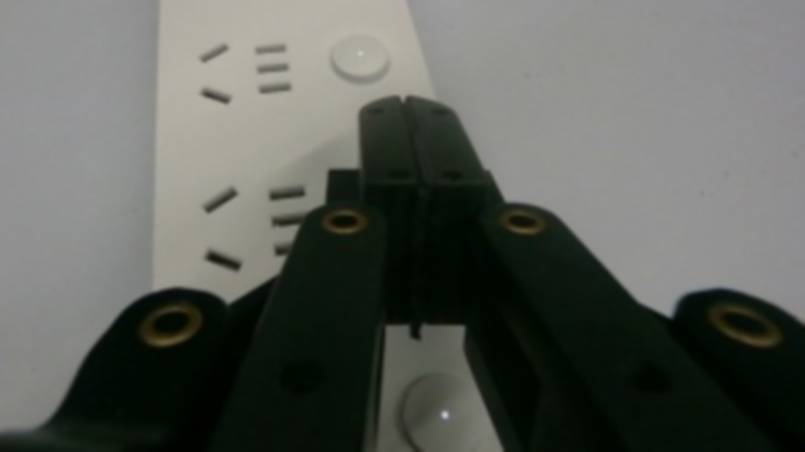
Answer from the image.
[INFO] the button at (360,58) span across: 1.5 centimetres
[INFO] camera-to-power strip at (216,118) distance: 12.1 centimetres
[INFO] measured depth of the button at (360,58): 13.1 centimetres
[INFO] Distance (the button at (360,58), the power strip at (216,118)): 3.8 centimetres
